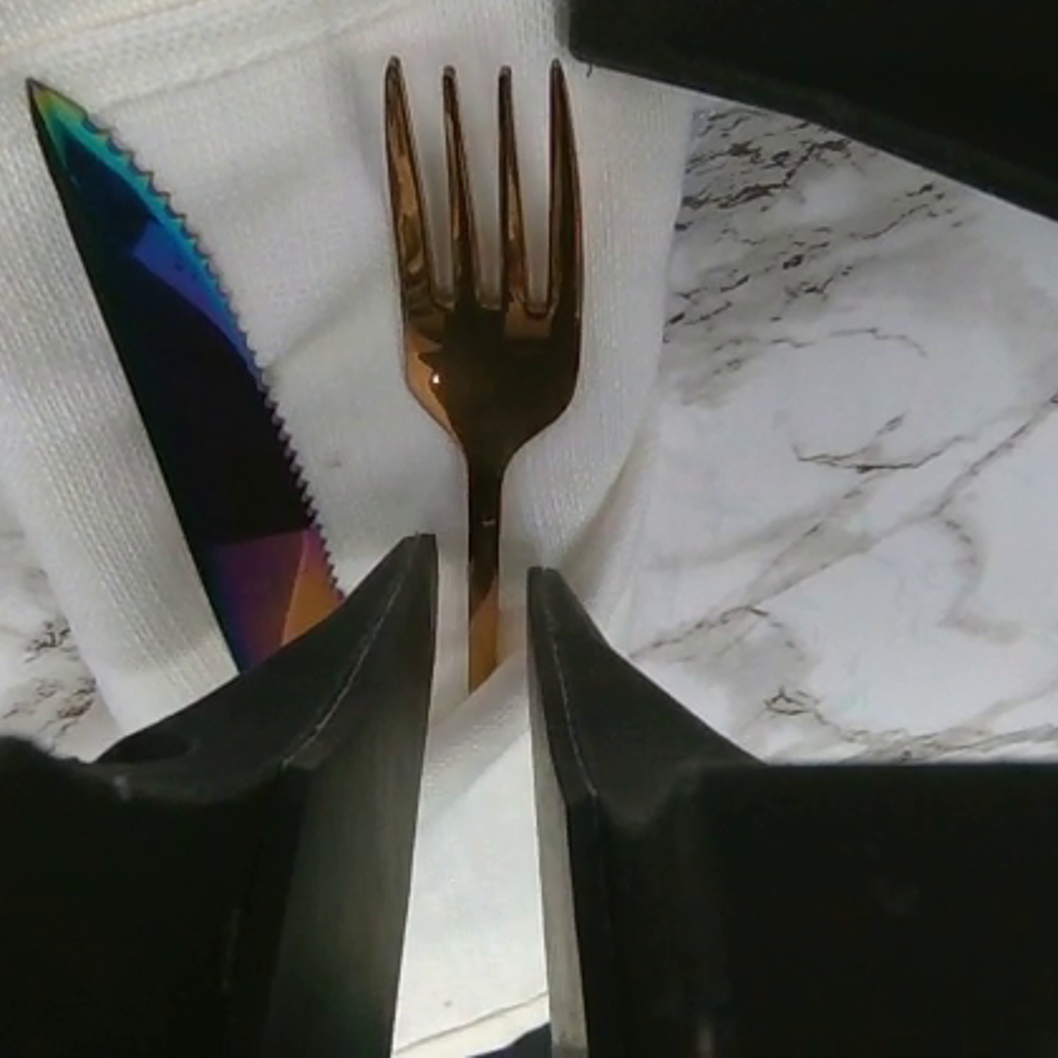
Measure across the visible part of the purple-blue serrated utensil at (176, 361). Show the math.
Physical span ~ 1.5 cm
Edges: (128, 380), (244, 336)
Span in the image = sqrt((244 - 128)**2 + (380 - 336)**2) = 124 px
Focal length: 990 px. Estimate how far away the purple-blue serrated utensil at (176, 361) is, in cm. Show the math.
Depth = focal length * physical span / span in the image = 990 * 1.5 / 124 = 12.0 cm
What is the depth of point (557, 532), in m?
0.156
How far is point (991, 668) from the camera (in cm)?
23.2
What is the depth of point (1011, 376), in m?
0.174
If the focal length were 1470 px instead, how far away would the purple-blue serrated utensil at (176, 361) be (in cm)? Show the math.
Depth = focal length * physical span / span in the image = 1470 * 1.5 / 124 = 17.8 cm
